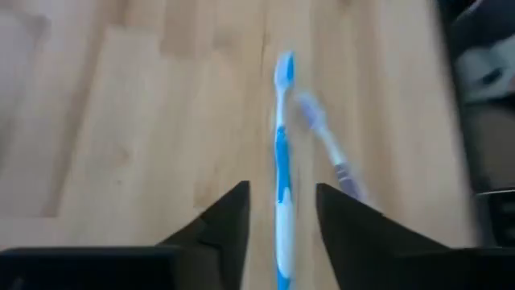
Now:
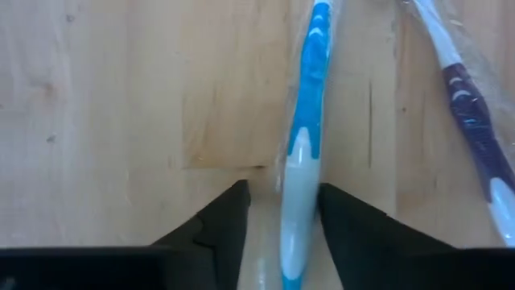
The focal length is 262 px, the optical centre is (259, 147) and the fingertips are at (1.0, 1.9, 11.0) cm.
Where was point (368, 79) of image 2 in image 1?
[297, 168]
